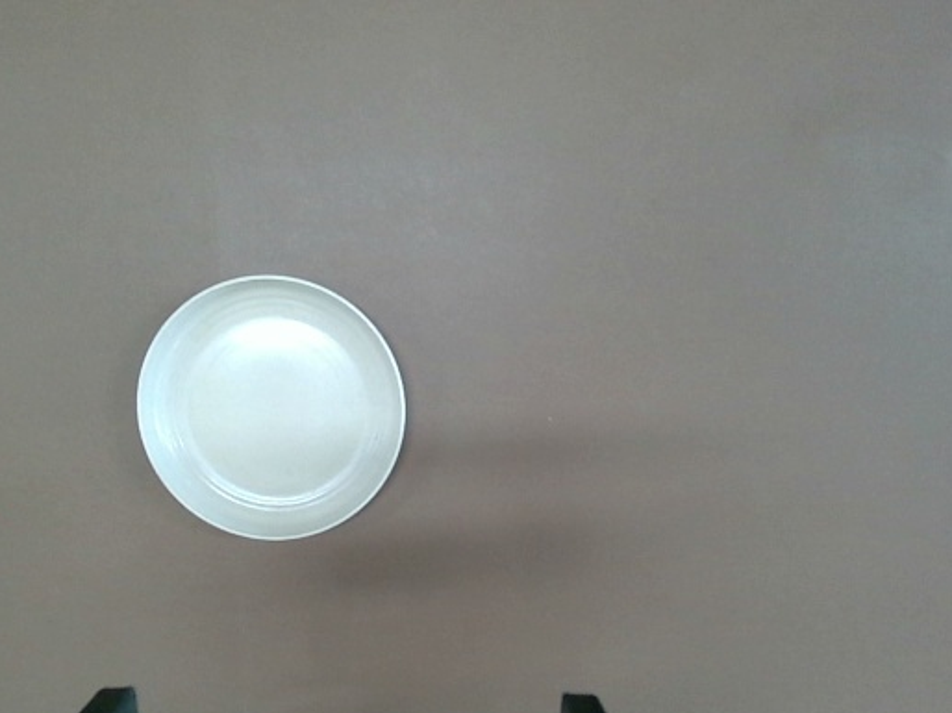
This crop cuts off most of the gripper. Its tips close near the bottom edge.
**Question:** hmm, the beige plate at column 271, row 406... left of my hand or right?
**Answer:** Left

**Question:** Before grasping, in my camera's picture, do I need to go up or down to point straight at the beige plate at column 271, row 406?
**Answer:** Up

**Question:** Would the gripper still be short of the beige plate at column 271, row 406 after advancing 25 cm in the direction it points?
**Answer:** Yes

